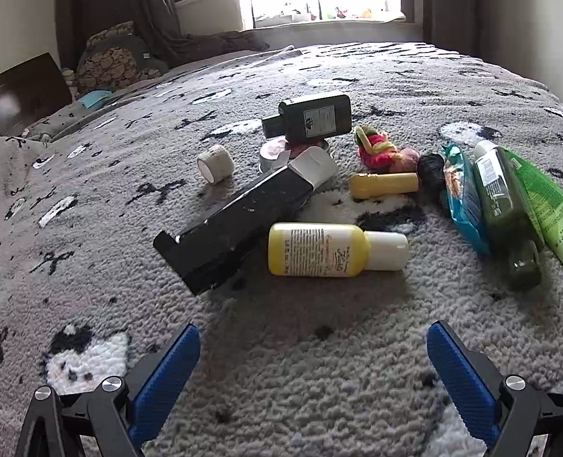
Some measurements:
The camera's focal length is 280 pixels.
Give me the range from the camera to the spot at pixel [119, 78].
Looks like 122.2 cm.
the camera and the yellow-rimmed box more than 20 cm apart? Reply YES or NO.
There isn't a yellow-rimmed box in this view.
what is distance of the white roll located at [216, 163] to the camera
Roughly 26.2 cm.
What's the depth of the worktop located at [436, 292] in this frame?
I don't see the worktop anywhere in the frame.
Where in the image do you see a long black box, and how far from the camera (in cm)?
[242, 221], 16.0 cm
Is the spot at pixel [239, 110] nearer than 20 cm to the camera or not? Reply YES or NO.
NO
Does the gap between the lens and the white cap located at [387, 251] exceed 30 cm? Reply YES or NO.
NO
